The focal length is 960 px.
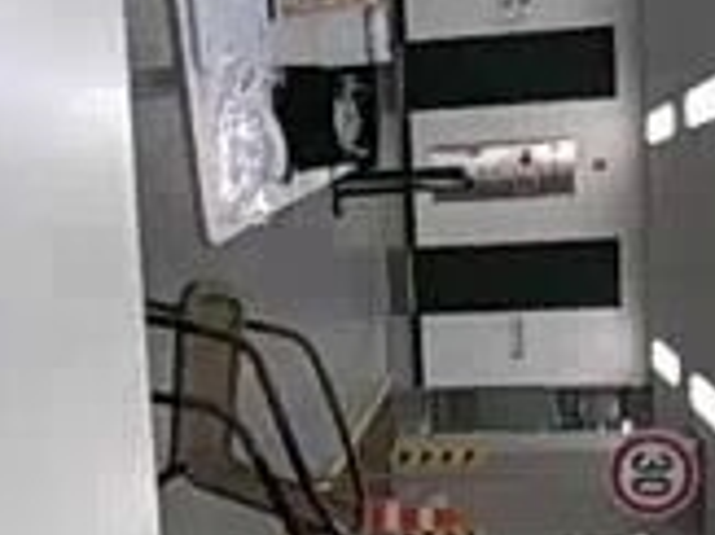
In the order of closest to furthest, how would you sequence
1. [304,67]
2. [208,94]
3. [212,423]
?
[208,94] → [304,67] → [212,423]

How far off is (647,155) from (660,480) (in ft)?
19.18

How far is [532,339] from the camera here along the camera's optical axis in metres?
10.18

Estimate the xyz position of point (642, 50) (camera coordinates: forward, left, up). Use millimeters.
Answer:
(9897, -2926, 2216)

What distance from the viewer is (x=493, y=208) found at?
1017.8cm

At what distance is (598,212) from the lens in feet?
33.02

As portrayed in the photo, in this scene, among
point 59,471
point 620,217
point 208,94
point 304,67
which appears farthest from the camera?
point 620,217

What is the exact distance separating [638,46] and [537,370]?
3525 millimetres

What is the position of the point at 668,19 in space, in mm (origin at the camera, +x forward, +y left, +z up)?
(8962, -2891, 2290)

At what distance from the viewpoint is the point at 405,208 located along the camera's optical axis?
400.06 inches

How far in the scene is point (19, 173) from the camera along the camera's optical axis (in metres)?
0.52

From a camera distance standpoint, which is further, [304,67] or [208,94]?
[304,67]

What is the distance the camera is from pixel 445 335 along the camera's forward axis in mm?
10266

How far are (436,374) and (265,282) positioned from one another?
18.711 feet

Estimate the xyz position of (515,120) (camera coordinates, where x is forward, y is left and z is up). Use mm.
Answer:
(10081, -1653, 1524)

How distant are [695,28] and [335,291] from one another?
374.8 centimetres

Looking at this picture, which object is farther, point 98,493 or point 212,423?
point 212,423

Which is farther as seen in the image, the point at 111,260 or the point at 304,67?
the point at 304,67

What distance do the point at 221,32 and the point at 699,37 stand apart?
7.26 metres

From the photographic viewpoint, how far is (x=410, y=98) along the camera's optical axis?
33.465ft

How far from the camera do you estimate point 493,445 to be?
26.985 ft

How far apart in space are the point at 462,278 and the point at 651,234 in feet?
6.64

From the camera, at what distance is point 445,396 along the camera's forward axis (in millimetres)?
10343
